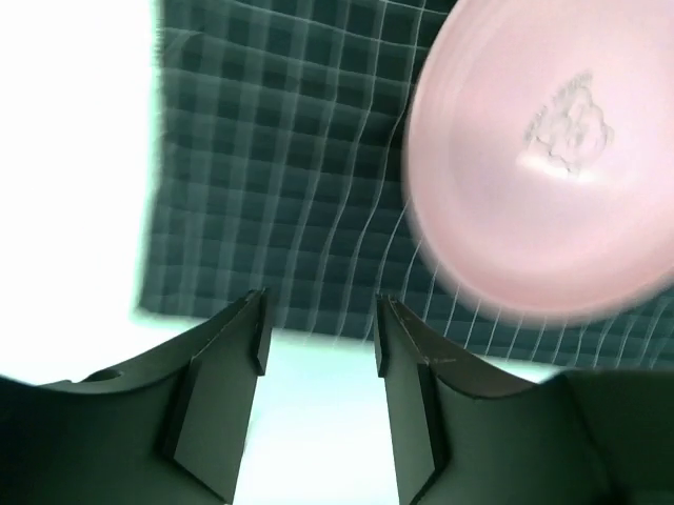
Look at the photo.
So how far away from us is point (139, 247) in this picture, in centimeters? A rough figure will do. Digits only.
22

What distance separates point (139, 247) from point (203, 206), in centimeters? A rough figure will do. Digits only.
4

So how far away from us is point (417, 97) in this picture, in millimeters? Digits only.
180

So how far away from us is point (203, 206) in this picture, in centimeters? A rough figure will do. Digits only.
20

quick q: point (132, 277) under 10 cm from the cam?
Nope.

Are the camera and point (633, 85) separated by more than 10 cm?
Yep.

